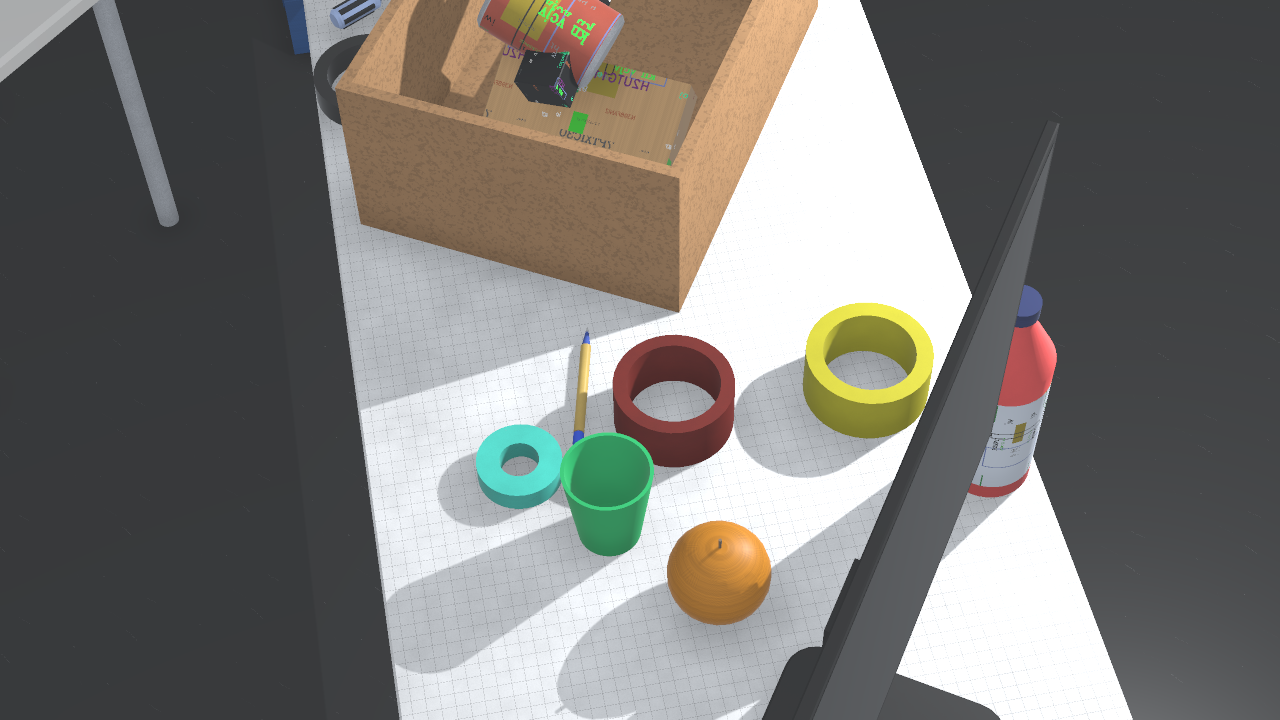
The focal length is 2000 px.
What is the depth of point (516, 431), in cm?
161.5
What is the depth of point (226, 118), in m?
2.926
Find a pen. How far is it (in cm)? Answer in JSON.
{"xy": [582, 389], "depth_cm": 165.2}
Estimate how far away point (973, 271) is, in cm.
273.2
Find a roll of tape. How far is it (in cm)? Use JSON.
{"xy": [871, 336], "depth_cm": 166.6}
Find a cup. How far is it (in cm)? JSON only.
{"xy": [607, 483], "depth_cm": 157.3}
